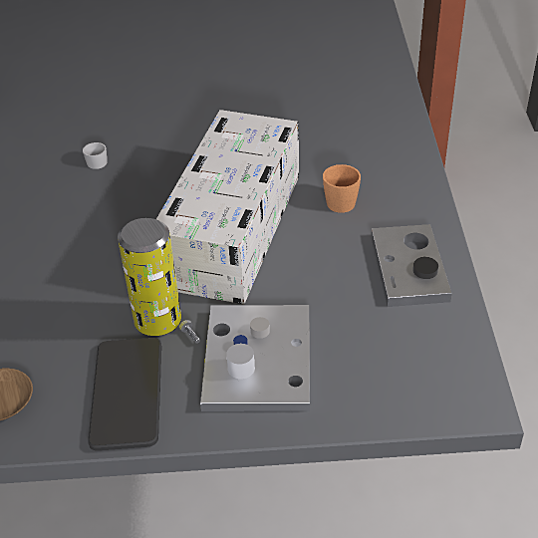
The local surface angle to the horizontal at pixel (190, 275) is 90 deg.
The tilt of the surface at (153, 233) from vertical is 90 deg.
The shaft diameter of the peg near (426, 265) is 1 in.
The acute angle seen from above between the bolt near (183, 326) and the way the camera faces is 30 deg.
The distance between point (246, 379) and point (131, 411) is 5 in.
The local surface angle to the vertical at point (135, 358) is 90 deg.
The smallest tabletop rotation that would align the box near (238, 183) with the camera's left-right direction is 74 deg.
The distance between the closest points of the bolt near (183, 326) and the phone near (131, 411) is 1 in.
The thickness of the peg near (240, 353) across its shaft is 1 in.
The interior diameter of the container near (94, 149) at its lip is 1 in.
